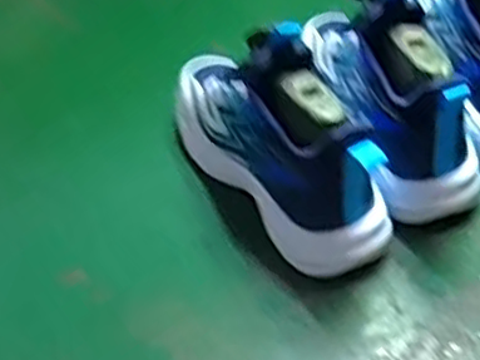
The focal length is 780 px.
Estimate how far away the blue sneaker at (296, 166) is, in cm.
54.1
